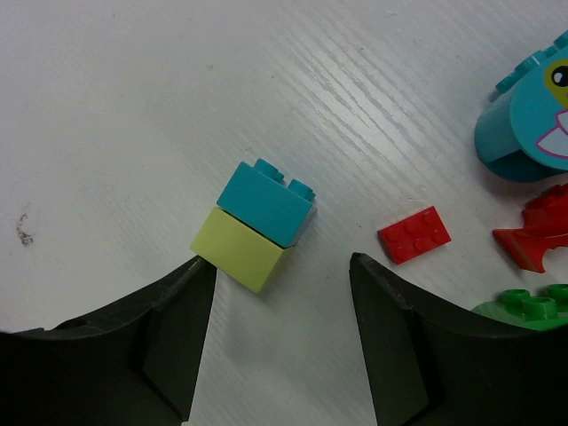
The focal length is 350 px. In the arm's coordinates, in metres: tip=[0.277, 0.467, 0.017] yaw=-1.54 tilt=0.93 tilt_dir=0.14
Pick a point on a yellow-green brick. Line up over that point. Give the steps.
Yellow-green brick: pixel (249, 257)
Where the gripper would land: (281, 260)
Gap right in the image ≈ -0.007 m
Gap up in the image ≈ 0.002 m
Image right, in the arm's axes = (cos(yaw), sin(yaw)) = (cos(-1.54), sin(-1.54)) = (0.031, -1.000)
Image up, in the arm's axes = (-sin(yaw), cos(yaw)) = (1.000, 0.031)
Move = gap right × image right + gap up × image up = -0.007 × (0.031, -1.000) + 0.002 × (1.000, 0.031) = (0.002, 0.007) m
Target = tip + move = (0.277, 0.467) + (0.002, 0.007) = (0.279, 0.474) m
Distance to move = √(0.002² + 0.007²) = 0.007 m
Lined up to begin with (within 0.02 m)? 0.007 < 0.02, so yes
